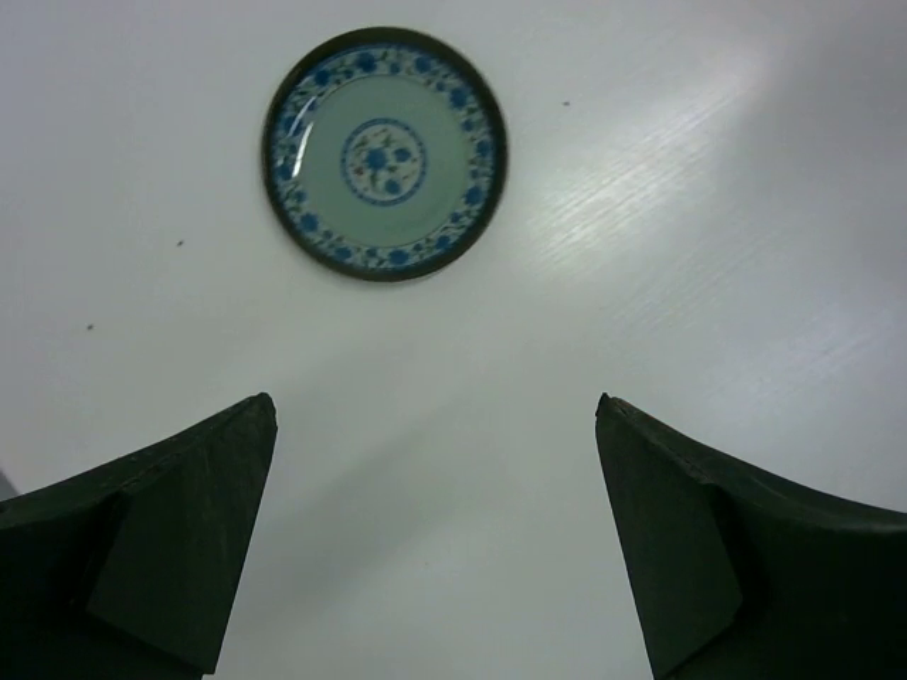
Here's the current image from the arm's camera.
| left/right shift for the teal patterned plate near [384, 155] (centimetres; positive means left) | 3.8 |
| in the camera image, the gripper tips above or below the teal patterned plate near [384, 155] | below |
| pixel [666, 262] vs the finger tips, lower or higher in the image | higher |
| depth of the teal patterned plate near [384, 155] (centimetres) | 34.7 |
